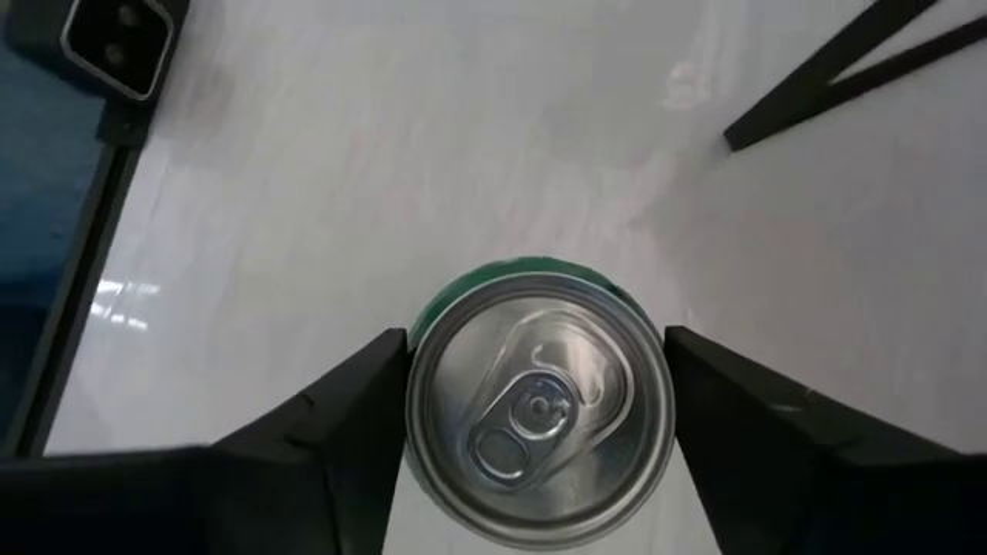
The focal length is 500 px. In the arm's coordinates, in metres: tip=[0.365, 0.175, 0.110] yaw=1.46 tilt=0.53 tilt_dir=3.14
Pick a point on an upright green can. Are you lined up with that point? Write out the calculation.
Upright green can: at (542, 406)
Spot straight below the gripper: (536, 362)
Error right in the picture ≈ 0.000 m
Error up in the picture ≈ -0.008 m
Picture right, in the arm's axes = (cos(yaw), sin(yaw)) = (cos(1.46), sin(1.46)) = (0.111, 0.994)
Picture up, in the arm's axes = (-sin(yaw), cos(yaw)) = (-0.994, 0.111)
Move = error right · picture right + error up · picture up = 0.000 · (0.111, 0.994) + (-0.008) · (-0.994, 0.111) = (0.008, -0.001) m
Target = tip + move = (0.365, 0.175) + (0.008, -0.001) = (0.373, 0.174) m
Distance to move = √(0.008² + (-0.001)²) = 0.008 m
Lined up (within 0.02 m)? 0.008 < 0.02, so yes
